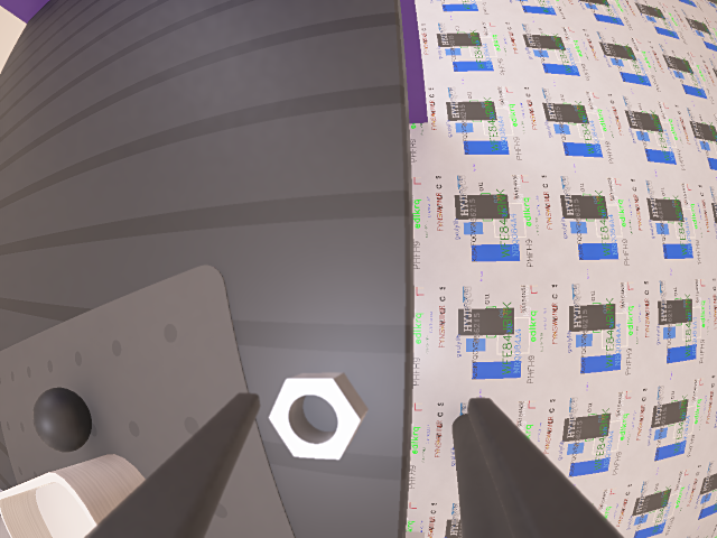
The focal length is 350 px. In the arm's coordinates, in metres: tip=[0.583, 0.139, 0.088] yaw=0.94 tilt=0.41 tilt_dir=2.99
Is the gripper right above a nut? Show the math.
Nut: pixel (299, 425)
Where the gripper would land: (382, 384)
Offset right in the picture: about -0.032 m
Offset up in the picture: about -0.019 m
Picture right, in the arm's axes = (cos(yaw), sin(yaw)) = (cos(0.94), sin(0.94)) = (0.590, 0.808)
Picture up, in the arm's axes = (-sin(yaw), cos(yaw)) = (-0.808, 0.590)
Move = offset right * picture right + offset up * picture up = -0.032 * (0.590, 0.808) + (-0.019) * (-0.808, 0.590) = (-0.004, -0.037) m
Goal = tip + move = (0.583, 0.139) + (-0.004, -0.037) = (0.579, 0.102) m
Distance to move = sqrt((-0.004)^2 + (-0.037)^2) = 0.037 m
Lined up (within 0.02 m)? 0.037 >= 0.02, so no
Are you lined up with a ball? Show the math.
Ball: pixel (62, 419)
Where the gripper would land: (382, 384)
Offset right in the picture: about -0.181 m
Offset up in the picture: about -0.044 m
Picture right, in the arm's axes = (cos(yaw), sin(yaw)) = (cos(0.94), sin(0.94)) = (0.590, 0.808)
Picture up, in the arm's axes = (-sin(yaw), cos(yaw)) = (-0.808, 0.590)
Move = offset right * picture right + offset up * picture up = -0.181 * (0.590, 0.808) + (-0.044) * (-0.808, 0.590) = (-0.071, -0.172) m
Goal = tip + move = (0.583, 0.139) + (-0.071, -0.172) = (0.512, -0.033) m
Distance to move = sqrt((-0.071)^2 + (-0.172)^2) = 0.186 m
Lined up (within 0.02 m)? 0.186 >= 0.02, so no
